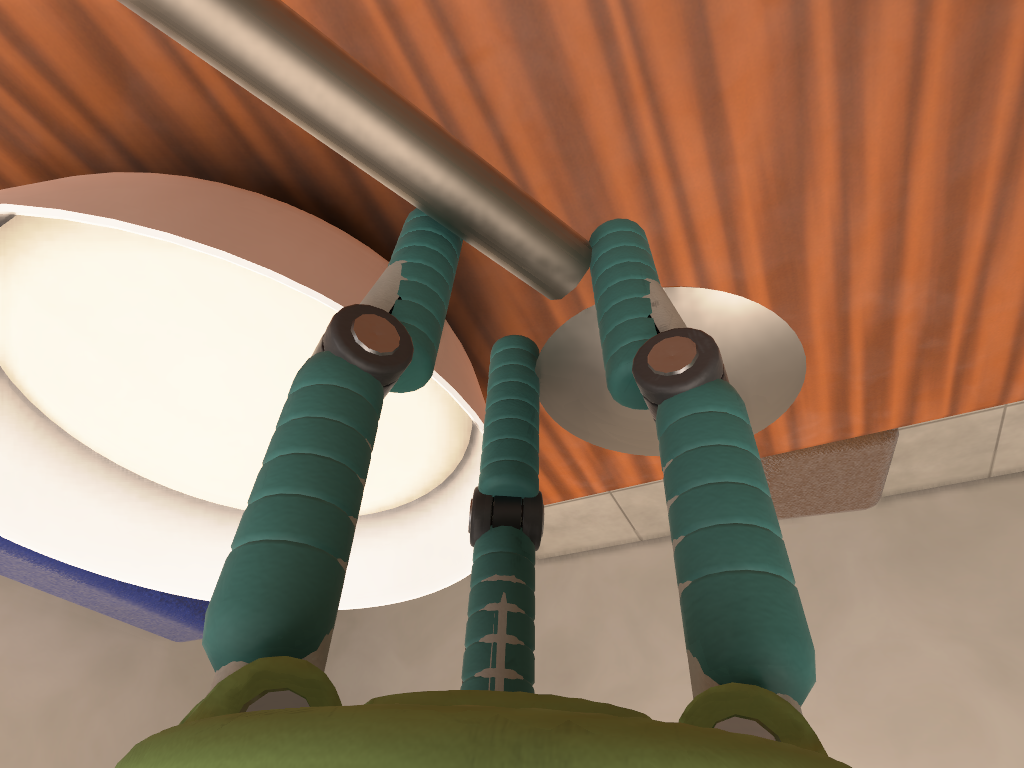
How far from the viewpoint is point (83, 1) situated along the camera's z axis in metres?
0.300

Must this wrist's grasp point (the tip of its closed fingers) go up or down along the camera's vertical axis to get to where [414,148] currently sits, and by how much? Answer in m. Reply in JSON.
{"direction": "up", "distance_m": 0.026}

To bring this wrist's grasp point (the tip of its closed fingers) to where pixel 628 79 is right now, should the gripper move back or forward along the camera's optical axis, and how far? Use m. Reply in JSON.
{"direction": "forward", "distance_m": 0.188}

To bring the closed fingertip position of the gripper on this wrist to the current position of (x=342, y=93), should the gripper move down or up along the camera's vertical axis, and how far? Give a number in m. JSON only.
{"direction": "up", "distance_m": 0.033}

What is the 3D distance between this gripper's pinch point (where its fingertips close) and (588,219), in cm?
27.8

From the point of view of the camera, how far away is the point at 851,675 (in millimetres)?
1664

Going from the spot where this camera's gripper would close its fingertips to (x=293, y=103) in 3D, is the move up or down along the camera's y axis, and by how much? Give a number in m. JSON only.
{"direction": "up", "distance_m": 0.032}

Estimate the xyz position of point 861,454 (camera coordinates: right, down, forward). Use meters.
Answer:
(0.869, 0.175, 1.348)

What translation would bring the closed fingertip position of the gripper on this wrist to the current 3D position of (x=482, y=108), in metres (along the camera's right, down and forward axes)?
(-0.020, -0.151, 0.203)

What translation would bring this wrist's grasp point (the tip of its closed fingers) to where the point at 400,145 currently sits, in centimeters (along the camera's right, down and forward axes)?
(-2.3, -2.7, -2.8)

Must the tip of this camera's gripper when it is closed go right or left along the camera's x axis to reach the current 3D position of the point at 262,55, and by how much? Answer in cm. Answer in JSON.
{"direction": "left", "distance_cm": 4.4}

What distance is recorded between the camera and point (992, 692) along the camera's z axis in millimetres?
1503

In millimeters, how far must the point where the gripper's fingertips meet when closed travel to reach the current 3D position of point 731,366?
52

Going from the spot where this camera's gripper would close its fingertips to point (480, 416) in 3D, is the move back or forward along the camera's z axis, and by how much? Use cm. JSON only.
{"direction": "forward", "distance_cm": 19.1}

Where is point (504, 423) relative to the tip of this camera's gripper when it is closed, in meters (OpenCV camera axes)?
(-0.004, 0.027, 0.000)

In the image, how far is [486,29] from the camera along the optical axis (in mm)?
302

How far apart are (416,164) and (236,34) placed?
34mm

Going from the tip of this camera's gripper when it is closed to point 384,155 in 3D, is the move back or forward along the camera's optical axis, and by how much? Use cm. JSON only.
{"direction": "back", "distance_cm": 2.7}
